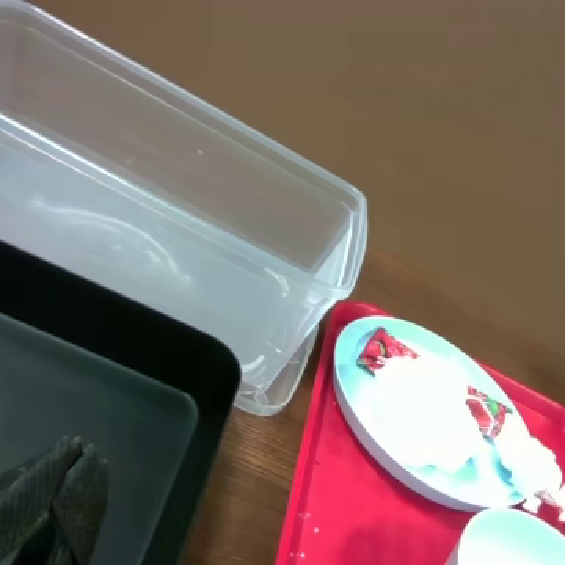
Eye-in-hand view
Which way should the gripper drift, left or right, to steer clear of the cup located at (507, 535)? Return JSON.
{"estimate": "left"}
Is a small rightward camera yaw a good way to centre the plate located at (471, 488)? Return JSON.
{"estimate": "yes"}
